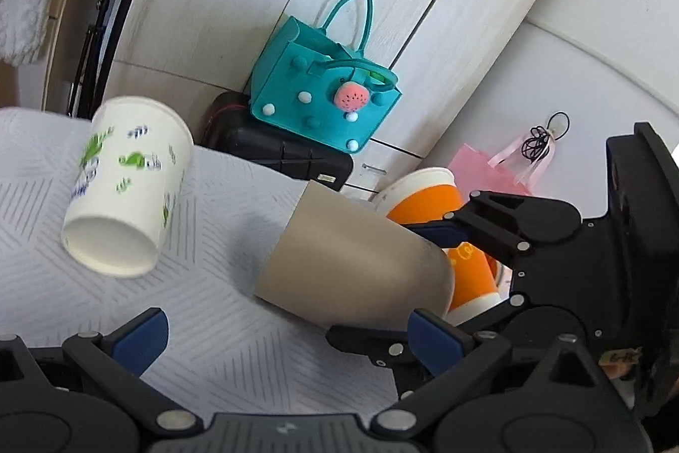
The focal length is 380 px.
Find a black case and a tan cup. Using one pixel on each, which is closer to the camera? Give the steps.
Black case: at (233, 132), depth ≈ 77.6 cm
Tan cup: at (342, 264), depth ≈ 19.6 cm
Comparison: 19.6 < 77.6
Answer: tan cup
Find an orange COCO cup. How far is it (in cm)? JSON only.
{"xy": [423, 195], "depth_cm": 31.3}
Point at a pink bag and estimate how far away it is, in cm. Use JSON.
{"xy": [475, 171], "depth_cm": 97.0}
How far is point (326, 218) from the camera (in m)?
0.198
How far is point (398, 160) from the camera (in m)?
1.238
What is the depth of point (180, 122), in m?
0.211
